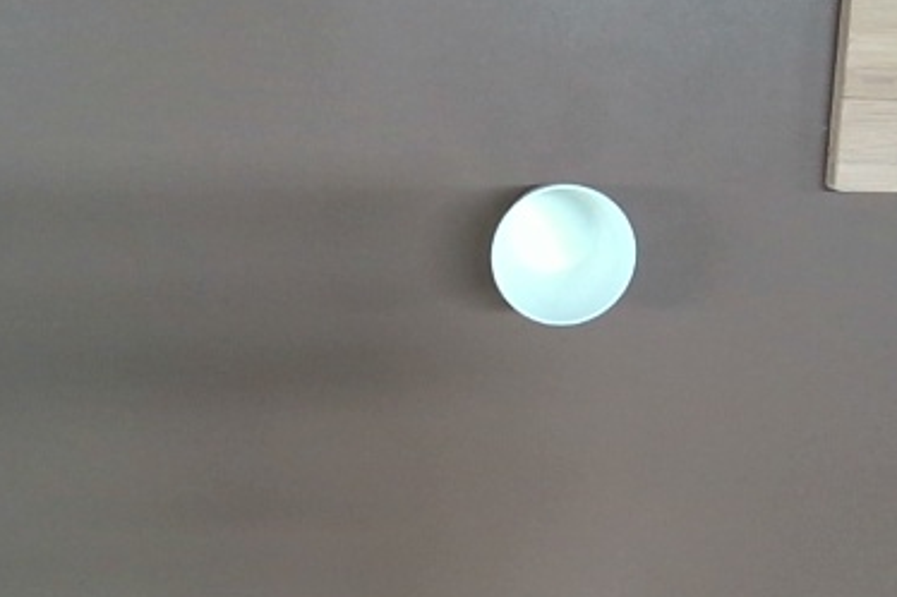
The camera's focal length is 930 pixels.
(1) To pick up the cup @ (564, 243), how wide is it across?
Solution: Approx. 83 millimeters
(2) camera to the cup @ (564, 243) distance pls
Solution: Approx. 561 millimeters
